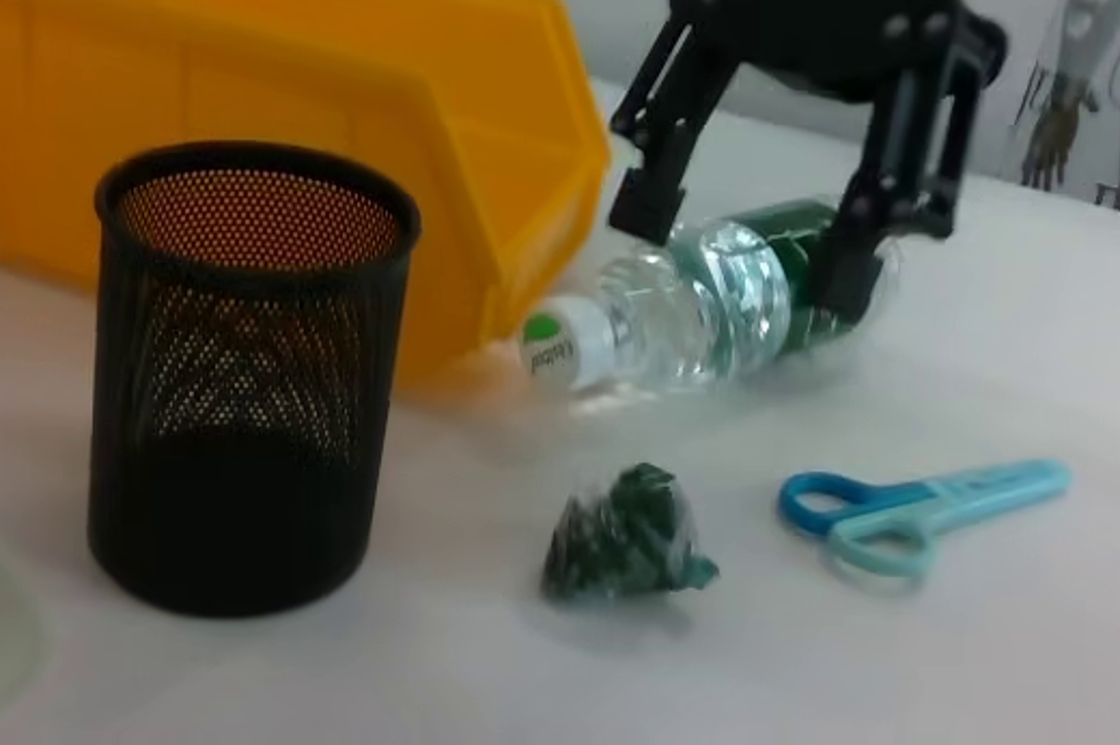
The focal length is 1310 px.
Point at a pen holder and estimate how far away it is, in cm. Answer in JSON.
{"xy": [250, 367], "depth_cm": 31.5}
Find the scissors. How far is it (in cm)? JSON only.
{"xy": [918, 502], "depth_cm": 43.2}
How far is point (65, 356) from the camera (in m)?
0.448
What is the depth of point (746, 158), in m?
0.750
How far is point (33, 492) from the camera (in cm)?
38.0
